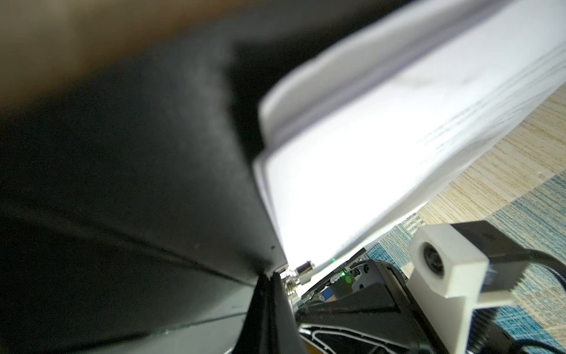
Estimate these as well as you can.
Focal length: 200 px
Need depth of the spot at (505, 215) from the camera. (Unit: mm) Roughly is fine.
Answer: approx. 434 millimeters
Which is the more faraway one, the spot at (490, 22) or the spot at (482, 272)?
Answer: the spot at (482, 272)
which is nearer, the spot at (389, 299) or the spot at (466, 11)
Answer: the spot at (466, 11)
